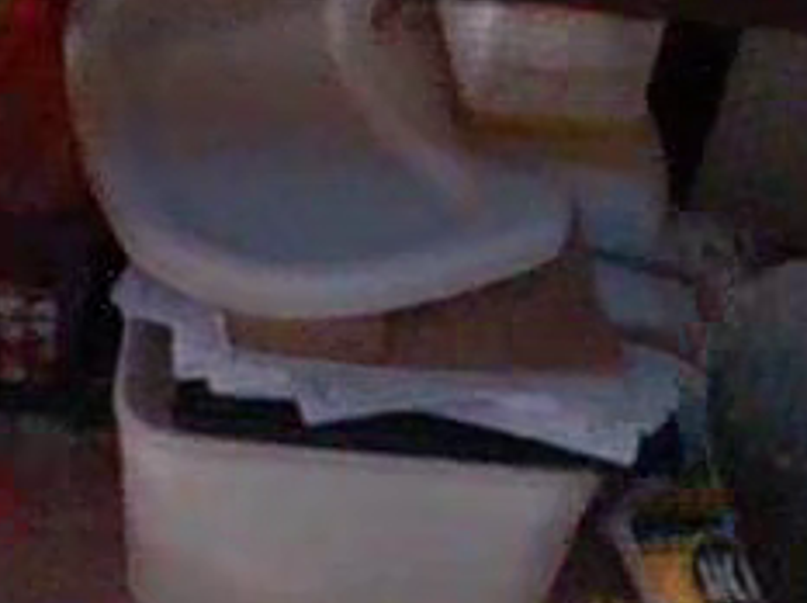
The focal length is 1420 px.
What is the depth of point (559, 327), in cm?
88.2
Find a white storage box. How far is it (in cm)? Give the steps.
Location: (271, 542)
Edges: (123, 460), (541, 598)
Size in pixels = sqrt((541 - 123)**2 + (598 - 460)**2) = 440 px
True size ~ 29.6 cm
Distance from the camera = focal length * true size / size in pixels = 1420 * 29.6 / 440 = 95.5 cm
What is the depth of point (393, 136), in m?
0.964
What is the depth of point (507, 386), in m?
0.839
